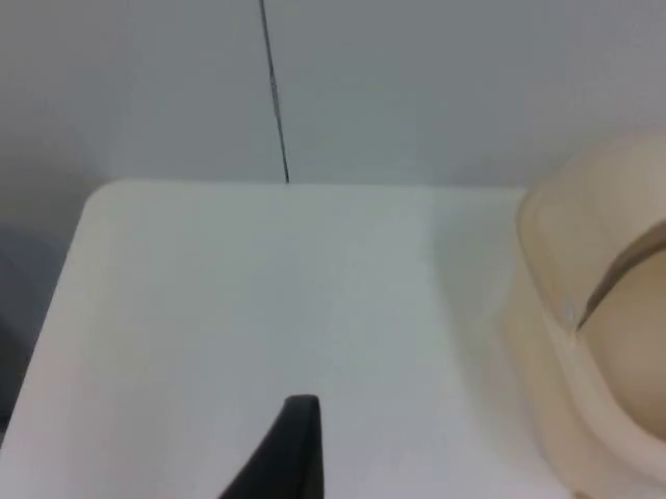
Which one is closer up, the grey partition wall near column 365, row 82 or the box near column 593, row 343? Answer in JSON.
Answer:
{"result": "box"}
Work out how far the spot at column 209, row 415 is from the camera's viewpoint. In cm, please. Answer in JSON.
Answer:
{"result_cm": 54.2}
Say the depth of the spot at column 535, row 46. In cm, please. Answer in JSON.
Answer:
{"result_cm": 53.6}
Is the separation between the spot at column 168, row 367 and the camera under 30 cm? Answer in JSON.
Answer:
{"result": false}
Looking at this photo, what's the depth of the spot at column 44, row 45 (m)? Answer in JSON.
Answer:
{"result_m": 0.557}
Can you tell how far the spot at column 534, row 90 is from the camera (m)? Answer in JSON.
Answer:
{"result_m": 0.577}
